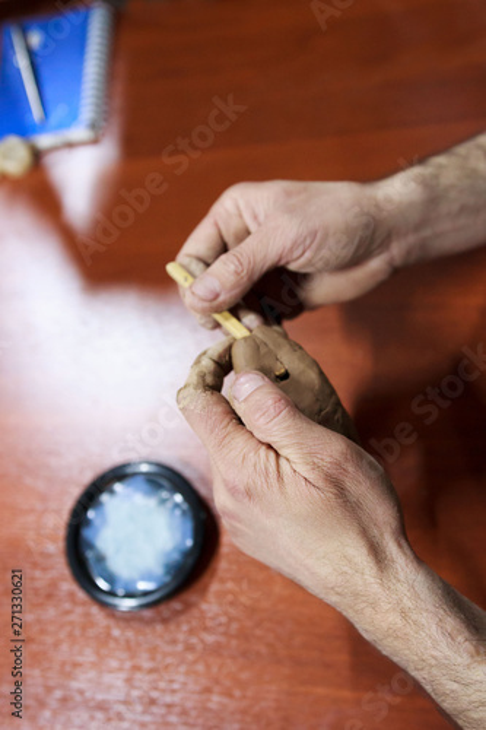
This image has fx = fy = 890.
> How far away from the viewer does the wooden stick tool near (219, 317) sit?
53.4 cm
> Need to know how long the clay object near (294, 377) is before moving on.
8.4 cm
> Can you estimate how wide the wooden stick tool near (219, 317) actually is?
0.8 cm
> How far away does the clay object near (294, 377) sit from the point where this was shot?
48.8 cm
